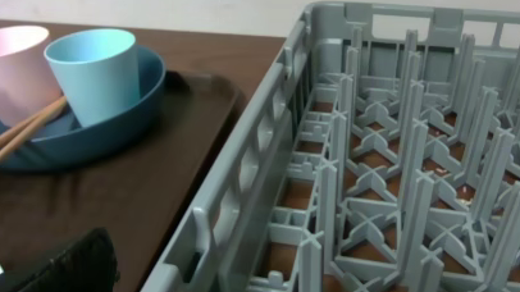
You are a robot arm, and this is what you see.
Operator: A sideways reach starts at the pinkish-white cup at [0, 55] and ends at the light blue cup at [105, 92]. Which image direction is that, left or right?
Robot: right
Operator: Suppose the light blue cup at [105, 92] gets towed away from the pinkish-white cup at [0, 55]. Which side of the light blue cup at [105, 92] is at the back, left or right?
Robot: left
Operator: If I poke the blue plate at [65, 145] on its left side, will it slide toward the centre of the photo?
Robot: yes
